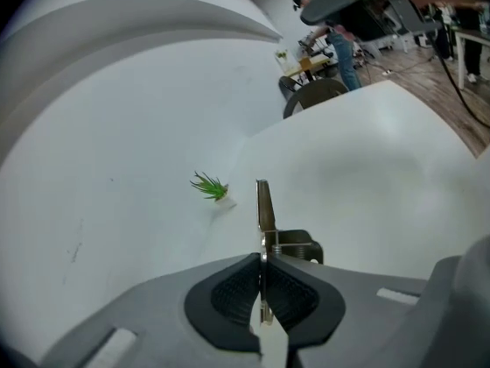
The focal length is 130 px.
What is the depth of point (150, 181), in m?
0.273
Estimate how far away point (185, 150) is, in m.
0.360
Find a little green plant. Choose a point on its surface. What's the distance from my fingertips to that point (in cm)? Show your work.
Where the fingertips would meet: at (269, 250), depth ~ 11.0 cm
Little green plant: at (212, 187), depth ~ 32.6 cm
Ahead = object depth - fingertip depth = 32.6 - 11.0 = 21.6 cm
Right of the fingertips ~ -13.0 cm
Down from the fingertips ~ -5.8 cm
Straight-line distance = sqrt(ahead**2 + right**2 + down**2) = sqrt(21.6**2 + (-13.0)**2 + (-5.8)**2) = 25.9 cm
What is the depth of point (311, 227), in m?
0.191
